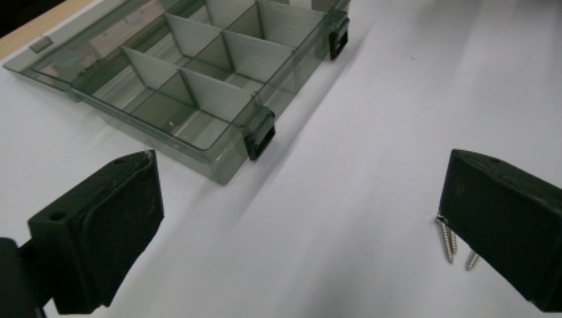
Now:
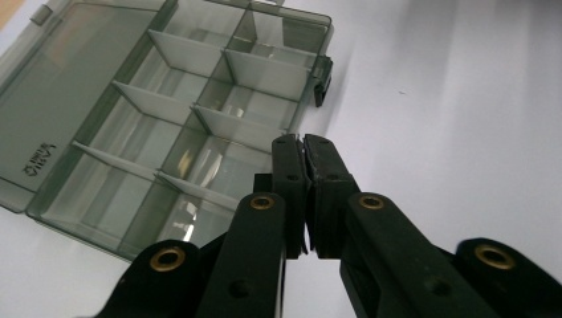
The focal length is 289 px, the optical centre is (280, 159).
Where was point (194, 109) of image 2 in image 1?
[223, 33]
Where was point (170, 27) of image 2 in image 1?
out of view
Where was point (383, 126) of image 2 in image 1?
[391, 81]
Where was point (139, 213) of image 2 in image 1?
[157, 93]
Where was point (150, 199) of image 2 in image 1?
[169, 87]
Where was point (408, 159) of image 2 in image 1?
[411, 107]
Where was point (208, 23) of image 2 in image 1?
out of view
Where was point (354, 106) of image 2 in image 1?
[366, 65]
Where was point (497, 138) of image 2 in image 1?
[506, 99]
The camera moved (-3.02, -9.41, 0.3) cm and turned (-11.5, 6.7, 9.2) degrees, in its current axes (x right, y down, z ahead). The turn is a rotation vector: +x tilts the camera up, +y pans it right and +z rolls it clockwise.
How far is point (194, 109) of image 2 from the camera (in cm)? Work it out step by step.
Same point in image 1: (223, 33)
Lens distortion: small
With the camera's turn undone = (223, 33) rotated by (11.5, -6.7, -9.2) degrees = (150, -34)
Parallax in y = -34 - 109 = -143 px
Pixels from centre = -34 - 159 = -193 px
Depth = (focal length × move down - pixels from centre × move ahead) / parallax = (289 × (-9.41) - (-193) × 0.3) / (-143) = (-2719.49 - (-57.9)) / (-143) = -2661.59 / (-143) = 18.6 cm
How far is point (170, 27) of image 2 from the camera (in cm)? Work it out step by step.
Same point in image 1: out of view, so can't triangulate
Depth by eye ≈ 23.9 cm
